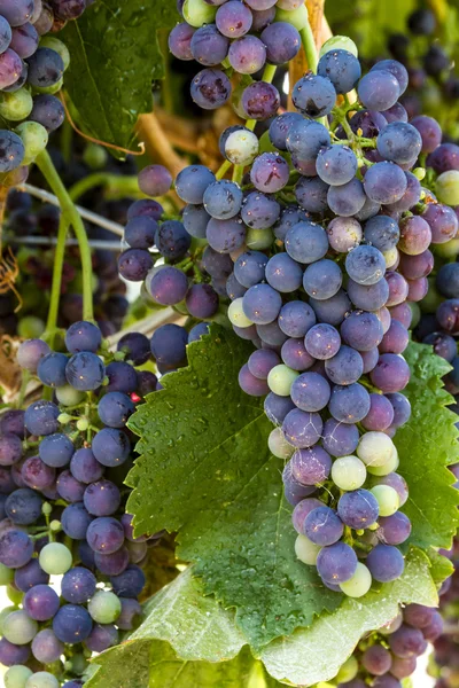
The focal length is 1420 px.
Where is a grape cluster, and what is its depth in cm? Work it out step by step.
Location: (391, 649)
Opposite edges: (339, 687), (438, 611)
Size in pixels = sqrt((438 - 339)^2 + (687 - 611)^2) = 125 px
True size: about 4.6 cm
Depth = focal length * true size / size in pixels = 1420 * 4.6 / 125 = 52.3 cm
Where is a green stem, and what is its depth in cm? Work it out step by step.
Location: (77, 228)
Opposite edges: (45, 150), (93, 319)
Size in pixels = sqrt((93 - 45)^2 + (319 - 150)^2) = 176 px
True size: about 6.5 cm
Depth = focal length * true size / size in pixels = 1420 * 6.5 / 176 = 52.4 cm
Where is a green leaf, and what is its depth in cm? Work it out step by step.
Location: (224, 491)
Opposite edges: (189, 346), (277, 635)
Size in pixels = sqrt((277 - 189)^2 + (635 - 346)^2) = 302 px
True size: about 10.0 cm
Depth = focal length * true size / size in pixels = 1420 * 10.0 / 302 = 47.0 cm
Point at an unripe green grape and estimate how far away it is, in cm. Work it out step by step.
Location: (32, 139)
Opposite edges: (31, 122), (32, 162)
Size in pixels = sqrt((32 - 31)^2 + (162 - 122)^2) = 40 px
True size: about 1.3 cm
Depth = focal length * true size / size in pixels = 1420 * 1.3 / 40 = 46.1 cm
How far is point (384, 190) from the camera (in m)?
0.406
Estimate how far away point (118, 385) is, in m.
0.477
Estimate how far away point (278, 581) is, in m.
0.455
